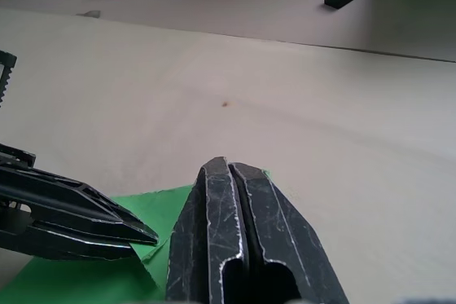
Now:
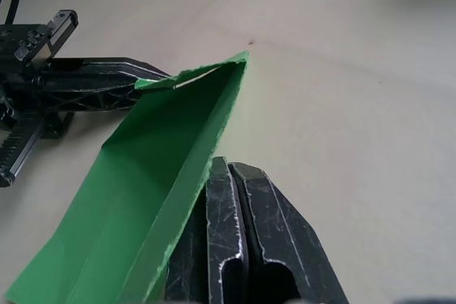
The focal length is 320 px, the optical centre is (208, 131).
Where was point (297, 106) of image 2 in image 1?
[287, 169]
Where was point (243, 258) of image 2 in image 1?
on the gripper
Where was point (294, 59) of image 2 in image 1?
[272, 121]
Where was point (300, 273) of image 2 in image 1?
on the gripper
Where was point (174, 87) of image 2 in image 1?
moved
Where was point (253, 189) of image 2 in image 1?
on the gripper
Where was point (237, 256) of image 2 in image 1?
on the gripper
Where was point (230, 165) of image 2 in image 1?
on the gripper
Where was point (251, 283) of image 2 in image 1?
on the gripper
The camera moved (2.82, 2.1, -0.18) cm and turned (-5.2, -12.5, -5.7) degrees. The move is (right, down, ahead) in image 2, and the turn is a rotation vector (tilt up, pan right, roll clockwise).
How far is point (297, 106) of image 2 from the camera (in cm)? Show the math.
Match in image 1: (287, 169)
Lens distortion: small
With the camera's turn undone = (287, 169) rotated by (5.2, 12.5, 5.7) degrees = (362, 153)
Disparity in x = 362 − 297 = 65 px
Pixels from centre = 362 − 208 = 154 px
Depth = (focal length × move right − pixels from centre × move ahead) ÷ disparity = (320 × 2.82 − 154 × (-0.18)) ÷ 65 = (902.4 − (-27.72)) ÷ 65 = 930.12 ÷ 65 = 14.3 cm
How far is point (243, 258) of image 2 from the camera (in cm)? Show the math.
Match in image 1: it moves with the camera, so can't triangulate
Depth ≈ 5.9 cm
